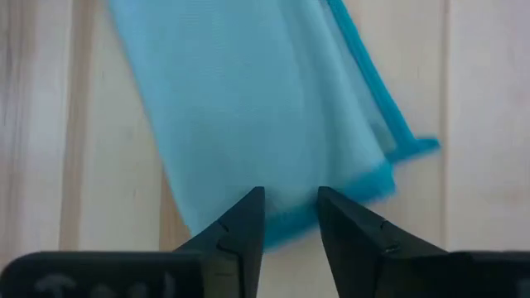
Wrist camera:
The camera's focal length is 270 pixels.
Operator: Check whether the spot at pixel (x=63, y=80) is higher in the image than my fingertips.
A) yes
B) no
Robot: A)
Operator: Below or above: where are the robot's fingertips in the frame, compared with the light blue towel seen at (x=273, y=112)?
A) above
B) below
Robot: B)
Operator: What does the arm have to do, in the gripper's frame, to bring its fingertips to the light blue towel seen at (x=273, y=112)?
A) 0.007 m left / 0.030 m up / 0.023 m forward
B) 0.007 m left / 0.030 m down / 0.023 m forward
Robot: A)
